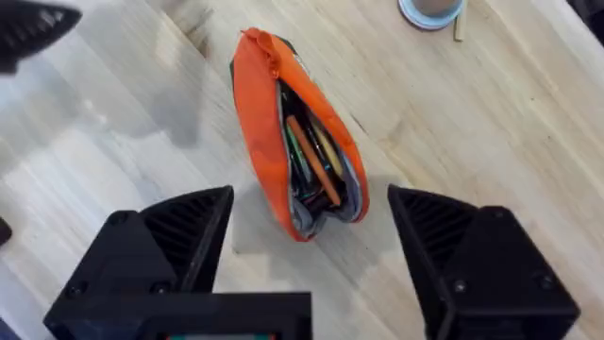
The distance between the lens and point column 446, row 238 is 0.134 metres.
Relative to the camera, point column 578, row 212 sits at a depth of 0.442 metres.
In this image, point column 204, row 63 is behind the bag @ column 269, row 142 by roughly 0.074 metres.
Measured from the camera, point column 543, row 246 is 0.437 metres away.
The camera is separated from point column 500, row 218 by 0.135 metres.
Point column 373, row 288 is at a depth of 0.417 metres.
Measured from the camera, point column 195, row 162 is 0.402 metres away.
